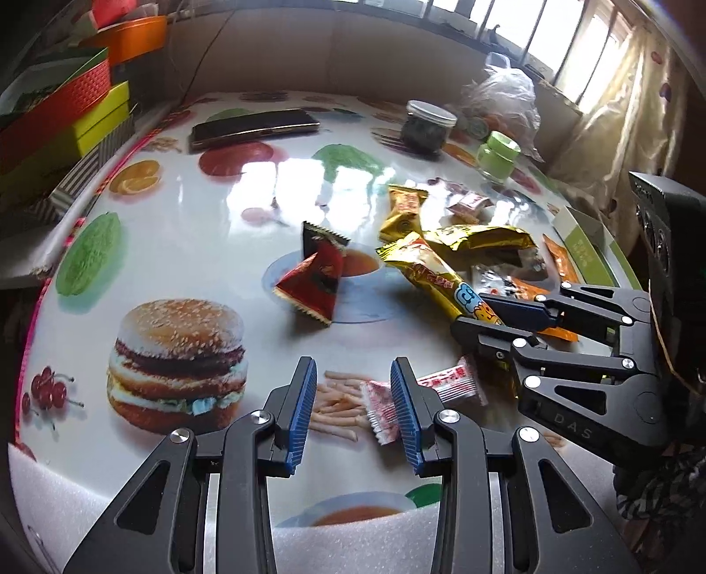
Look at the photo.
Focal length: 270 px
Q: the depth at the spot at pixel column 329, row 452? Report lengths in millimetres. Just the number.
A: 119
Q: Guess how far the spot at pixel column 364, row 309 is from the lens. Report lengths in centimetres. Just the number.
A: 16.8
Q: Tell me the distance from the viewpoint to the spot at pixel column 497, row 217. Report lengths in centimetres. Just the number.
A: 26.9
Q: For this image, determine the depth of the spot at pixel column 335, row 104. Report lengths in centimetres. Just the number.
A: 38.5
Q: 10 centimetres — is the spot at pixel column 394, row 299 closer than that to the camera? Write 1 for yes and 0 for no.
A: 0
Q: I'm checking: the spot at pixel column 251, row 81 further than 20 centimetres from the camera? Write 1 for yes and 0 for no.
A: 1
